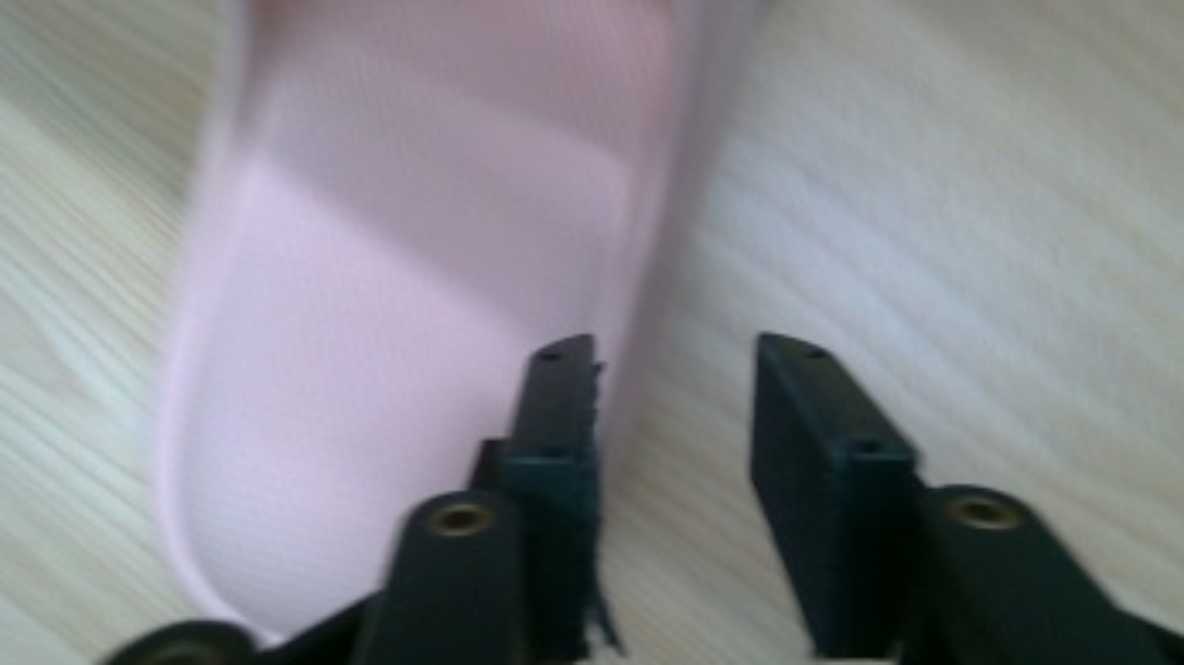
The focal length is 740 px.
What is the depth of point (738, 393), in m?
0.169
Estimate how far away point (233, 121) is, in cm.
16.9
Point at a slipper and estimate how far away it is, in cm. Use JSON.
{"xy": [475, 76], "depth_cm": 17.5}
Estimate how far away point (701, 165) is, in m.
0.176
